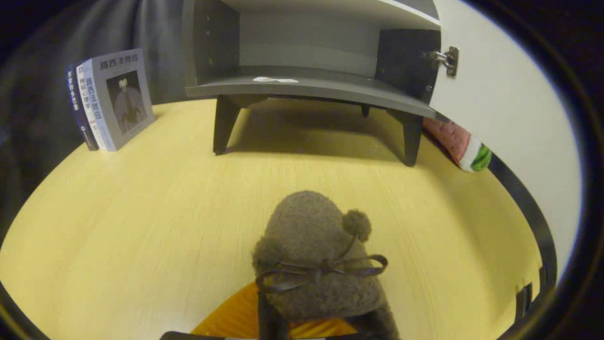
Operator: i need the depth for the surface at [406, 232]
Tell me briefly.
Robot: From the viewpoint of this photo, the surface at [406, 232] is 231 mm away.
Operator: What is the distance between the camera and the surface at [272, 109]? Tell me briefly.
Robot: In this image, the depth of the surface at [272, 109] is roughly 489 mm.
Operator: Does the surface at [380, 146] appear closer to the camera than the small white scrap in this picture? (Y/N)
Write 'skip' for anything that's not in the picture.
Robot: N
